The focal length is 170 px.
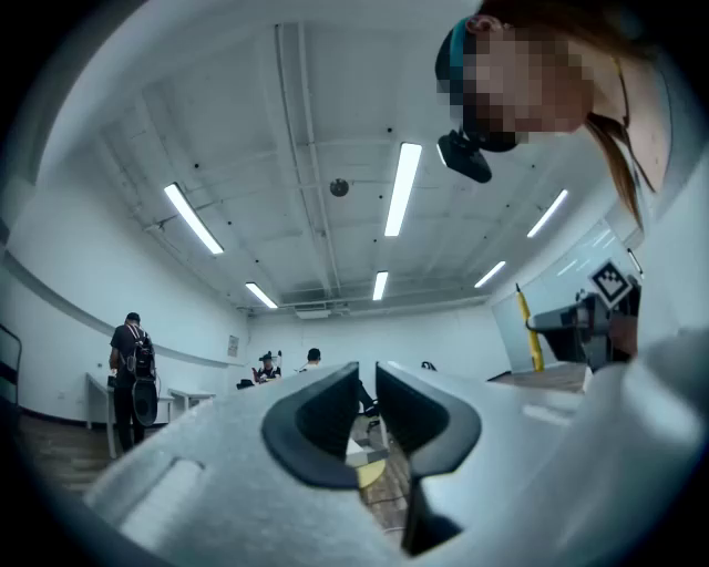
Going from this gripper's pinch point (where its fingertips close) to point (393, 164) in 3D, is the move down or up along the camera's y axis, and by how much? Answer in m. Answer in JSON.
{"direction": "up", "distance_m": 1.598}

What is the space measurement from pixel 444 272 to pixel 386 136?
13.284 feet

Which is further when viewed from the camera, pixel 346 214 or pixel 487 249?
pixel 487 249

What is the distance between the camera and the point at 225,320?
3.29m

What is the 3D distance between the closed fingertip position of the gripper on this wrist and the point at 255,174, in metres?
2.46

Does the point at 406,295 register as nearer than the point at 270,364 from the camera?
No

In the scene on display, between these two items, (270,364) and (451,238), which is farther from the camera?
(451,238)

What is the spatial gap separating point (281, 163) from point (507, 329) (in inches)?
257.67

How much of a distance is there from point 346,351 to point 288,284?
7.313 feet

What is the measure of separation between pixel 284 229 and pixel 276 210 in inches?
14.89

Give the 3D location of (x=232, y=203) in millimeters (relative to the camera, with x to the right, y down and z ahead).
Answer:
(-1805, -1093, 1877)

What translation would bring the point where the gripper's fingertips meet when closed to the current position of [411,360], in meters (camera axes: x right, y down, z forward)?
(1.327, 2.044, 3.920)

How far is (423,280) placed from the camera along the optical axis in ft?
15.80

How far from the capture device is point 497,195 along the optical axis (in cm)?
244.7

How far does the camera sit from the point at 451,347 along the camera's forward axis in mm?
4211

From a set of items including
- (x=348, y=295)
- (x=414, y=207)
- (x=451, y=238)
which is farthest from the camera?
(x=348, y=295)

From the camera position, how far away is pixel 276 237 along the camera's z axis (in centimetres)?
259.1

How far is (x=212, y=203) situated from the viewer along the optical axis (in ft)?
5.58

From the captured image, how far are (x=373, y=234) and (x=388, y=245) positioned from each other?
469 millimetres

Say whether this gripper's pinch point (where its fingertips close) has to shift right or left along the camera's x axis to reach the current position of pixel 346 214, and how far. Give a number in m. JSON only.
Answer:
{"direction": "left", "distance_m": 0.240}

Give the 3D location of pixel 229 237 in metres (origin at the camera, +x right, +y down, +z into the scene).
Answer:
(-2.194, -0.728, 2.334)

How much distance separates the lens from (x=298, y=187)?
1.71 meters

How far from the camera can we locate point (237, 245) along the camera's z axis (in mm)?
2514

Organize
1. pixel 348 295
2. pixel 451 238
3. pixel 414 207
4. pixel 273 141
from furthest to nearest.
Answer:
pixel 348 295, pixel 451 238, pixel 414 207, pixel 273 141

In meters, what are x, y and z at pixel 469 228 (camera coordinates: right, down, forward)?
(2.383, -1.148, 3.204)

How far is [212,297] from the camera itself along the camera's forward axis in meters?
2.94

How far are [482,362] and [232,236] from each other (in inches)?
264.91
